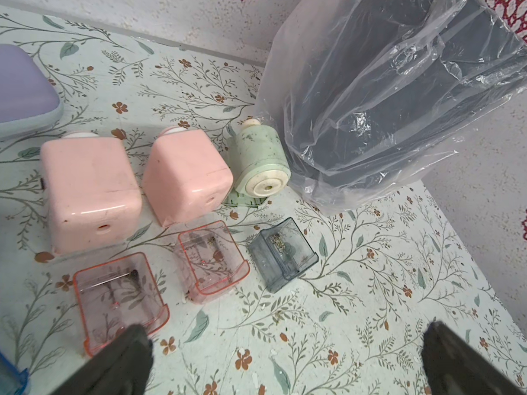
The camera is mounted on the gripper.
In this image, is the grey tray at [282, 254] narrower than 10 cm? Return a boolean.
True

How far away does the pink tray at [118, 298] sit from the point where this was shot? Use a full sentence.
From where the picture was taken, the pink tray at [118, 298] is about 23.4 cm away.

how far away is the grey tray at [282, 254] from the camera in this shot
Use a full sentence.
Looking through the camera, the grey tray at [282, 254] is about 33.1 cm away.

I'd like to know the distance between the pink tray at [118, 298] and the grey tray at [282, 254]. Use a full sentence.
The direct distance between the pink tray at [118, 298] and the grey tray at [282, 254] works out to 16.1 cm.

